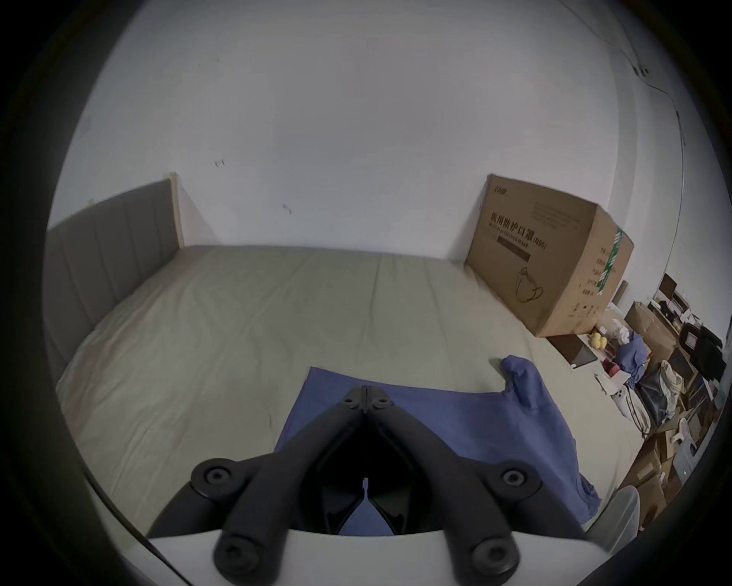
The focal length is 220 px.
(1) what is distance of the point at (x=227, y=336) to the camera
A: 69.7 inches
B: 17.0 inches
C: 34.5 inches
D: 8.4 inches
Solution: B
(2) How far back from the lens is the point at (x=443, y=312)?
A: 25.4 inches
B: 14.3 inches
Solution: A
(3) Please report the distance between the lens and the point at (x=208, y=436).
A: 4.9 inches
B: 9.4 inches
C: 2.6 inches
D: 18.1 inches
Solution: B
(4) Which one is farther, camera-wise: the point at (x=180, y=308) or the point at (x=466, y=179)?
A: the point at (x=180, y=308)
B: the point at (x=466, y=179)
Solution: B
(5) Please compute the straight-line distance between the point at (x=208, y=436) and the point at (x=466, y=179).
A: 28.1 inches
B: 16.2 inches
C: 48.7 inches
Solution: C
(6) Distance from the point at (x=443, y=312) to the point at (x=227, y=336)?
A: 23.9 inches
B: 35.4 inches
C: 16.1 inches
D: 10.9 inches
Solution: A
